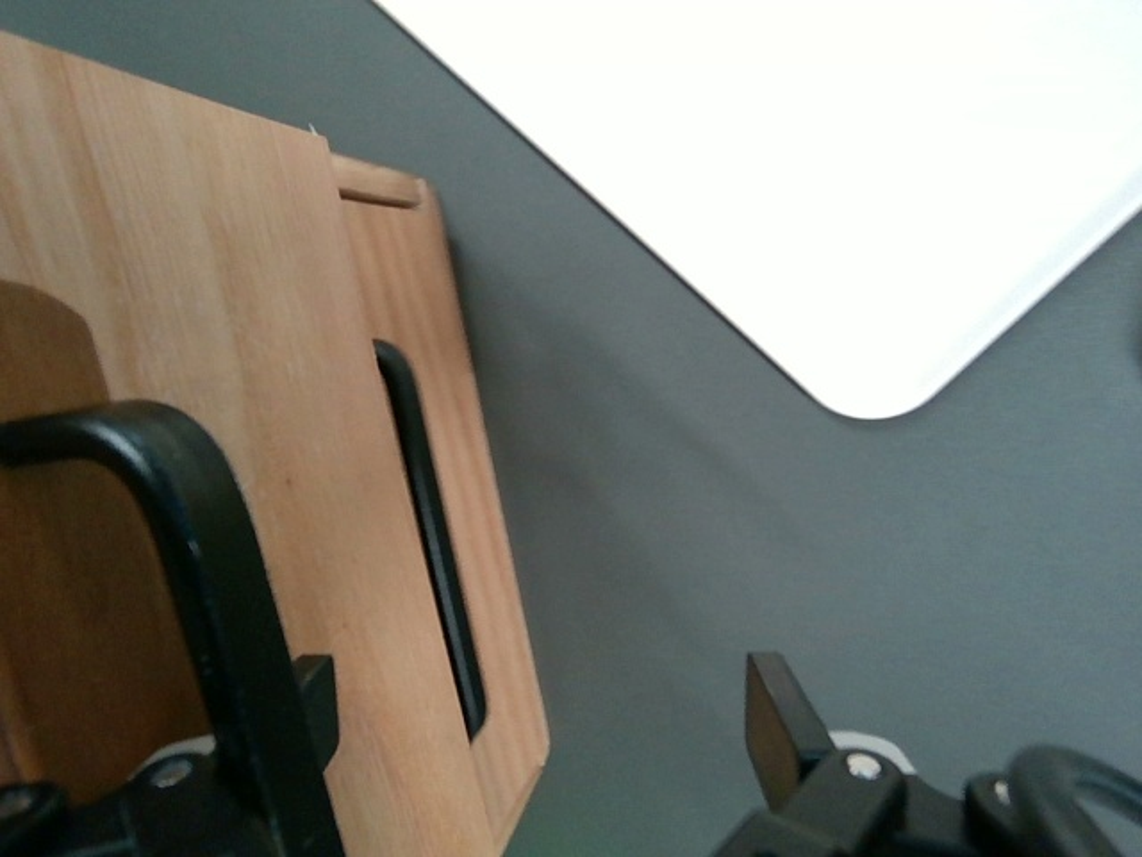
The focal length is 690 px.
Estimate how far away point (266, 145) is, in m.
0.19
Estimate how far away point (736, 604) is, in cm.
37.3
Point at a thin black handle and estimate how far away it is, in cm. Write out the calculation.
Pixel: (395, 366)
Opposite edges: (389, 343), (482, 723)
Span in the image = √((482 − 389)² + (723 − 343)²) = 391 px
Real span ≈ 15.6 cm
Distance = focal length × real span ÷ span in the image = 690 × 15.6 ÷ 391 = 27.5 cm
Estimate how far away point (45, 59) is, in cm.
13.4
